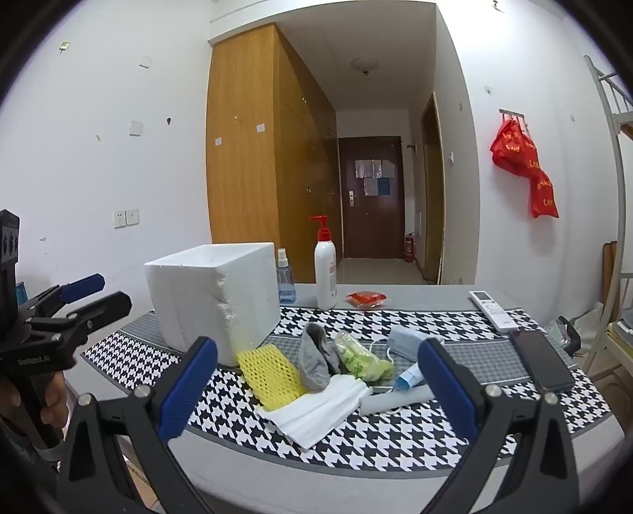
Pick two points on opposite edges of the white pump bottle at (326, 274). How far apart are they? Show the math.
Actual size ≈ 20.0 cm
Endpoints: (321, 215), (329, 309)
Size in the image = √((329 − 321)² + (309 − 215)²) = 94 px
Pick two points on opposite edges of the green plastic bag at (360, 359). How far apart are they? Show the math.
Actual size ≈ 3.9 cm
Endpoints: (351, 374), (368, 349)
Size in the image = √((368 − 351)² + (374 − 349)²) = 30 px
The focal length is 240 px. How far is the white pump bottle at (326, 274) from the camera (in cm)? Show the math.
Distance from the camera = focal length × actual size ÷ size in the image = 240 × 20.0 ÷ 94 = 51.1 cm
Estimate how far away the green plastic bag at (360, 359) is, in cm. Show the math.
Distance from the camera = focal length × actual size ÷ size in the image = 240 × 3.9 ÷ 30 = 31.2 cm
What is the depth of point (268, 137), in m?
1.44
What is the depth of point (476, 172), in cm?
112.7
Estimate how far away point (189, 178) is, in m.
1.45
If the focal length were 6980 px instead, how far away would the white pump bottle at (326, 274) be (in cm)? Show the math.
Distance from the camera = focal length × actual size ÷ size in the image = 6980 × 20.0 ÷ 94 = 1485.1 cm
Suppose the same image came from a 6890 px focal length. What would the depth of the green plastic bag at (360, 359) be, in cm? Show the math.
Distance from the camera = focal length × actual size ÷ size in the image = 6890 × 3.9 ÷ 30 = 895.7 cm
